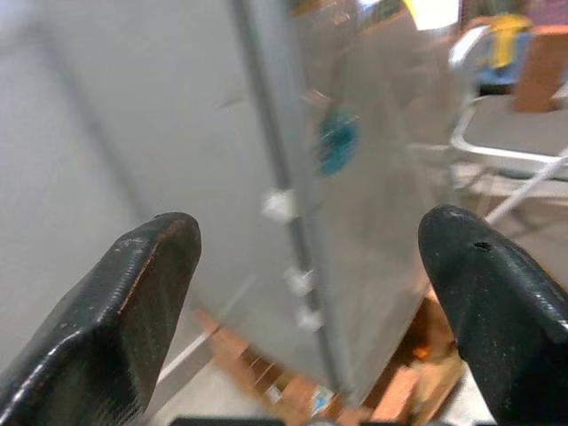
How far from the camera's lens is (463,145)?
3.131 ft

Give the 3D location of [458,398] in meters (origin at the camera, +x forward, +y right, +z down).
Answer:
(0.851, 0.410, 0.441)

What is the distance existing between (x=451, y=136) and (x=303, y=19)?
1.840ft

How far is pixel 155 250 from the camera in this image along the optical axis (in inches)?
2.83

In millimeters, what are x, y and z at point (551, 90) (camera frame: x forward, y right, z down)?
(963, 717, -333)

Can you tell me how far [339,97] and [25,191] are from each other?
1.913ft

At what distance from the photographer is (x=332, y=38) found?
0.327 m

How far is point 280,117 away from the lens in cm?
35.1

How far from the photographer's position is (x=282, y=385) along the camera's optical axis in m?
0.864

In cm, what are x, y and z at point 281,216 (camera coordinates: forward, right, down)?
(44.3, -0.6, 0.4)

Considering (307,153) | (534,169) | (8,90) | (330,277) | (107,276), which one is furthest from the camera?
(534,169)

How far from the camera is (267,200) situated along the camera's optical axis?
442mm

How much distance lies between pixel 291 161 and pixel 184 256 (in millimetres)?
298

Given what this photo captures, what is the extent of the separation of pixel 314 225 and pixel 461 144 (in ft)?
2.369

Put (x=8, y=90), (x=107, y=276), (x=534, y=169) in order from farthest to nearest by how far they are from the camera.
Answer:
1. (x=534, y=169)
2. (x=8, y=90)
3. (x=107, y=276)

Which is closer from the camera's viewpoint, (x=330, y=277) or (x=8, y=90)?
(x=330, y=277)

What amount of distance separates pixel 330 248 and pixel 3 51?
0.586 m

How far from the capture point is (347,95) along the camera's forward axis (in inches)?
14.49

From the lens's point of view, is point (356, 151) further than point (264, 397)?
No

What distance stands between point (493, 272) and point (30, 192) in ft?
2.468

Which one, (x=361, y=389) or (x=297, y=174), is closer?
(x=297, y=174)

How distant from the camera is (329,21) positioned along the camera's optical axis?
31.8cm

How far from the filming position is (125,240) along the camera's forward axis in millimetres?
77
